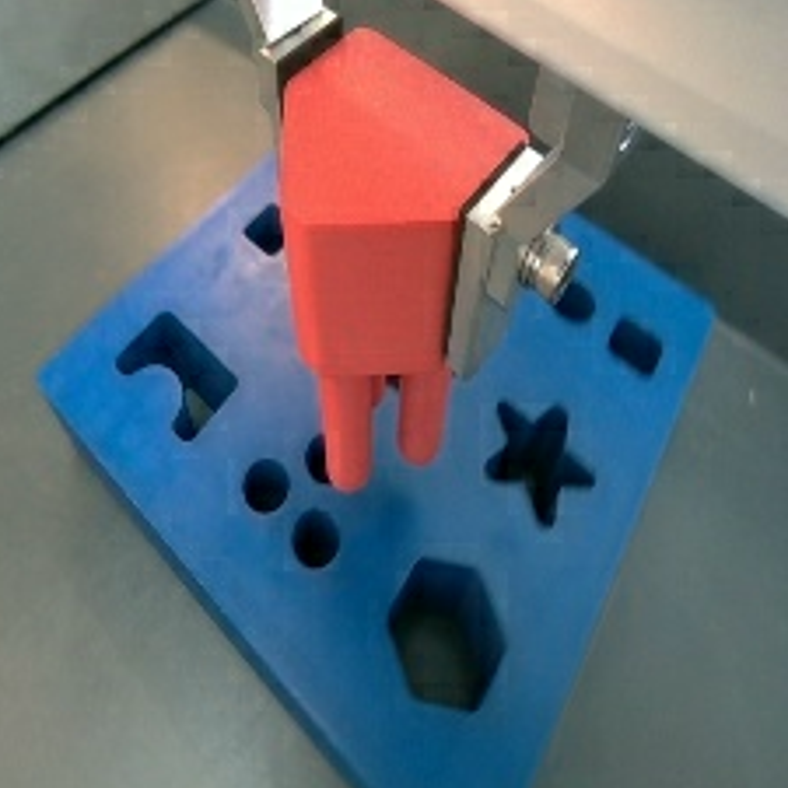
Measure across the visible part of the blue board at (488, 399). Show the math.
Real size: about 23.5 cm
Edge pixels: (232, 632), (639, 262)
Size in pixels = sqrt((639 - 232)^2 + (632 - 262)^2) = 550 px
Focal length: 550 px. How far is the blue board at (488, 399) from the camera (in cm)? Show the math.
Depth = focal length * real size / size in pixels = 550 * 23.5 / 550 = 23.5 cm
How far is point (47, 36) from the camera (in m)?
0.39
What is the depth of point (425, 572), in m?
0.22
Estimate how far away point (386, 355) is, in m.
0.13
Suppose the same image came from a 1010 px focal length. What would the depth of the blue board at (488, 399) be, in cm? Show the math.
Depth = focal length * real size / size in pixels = 1010 * 23.5 / 550 = 43.2 cm
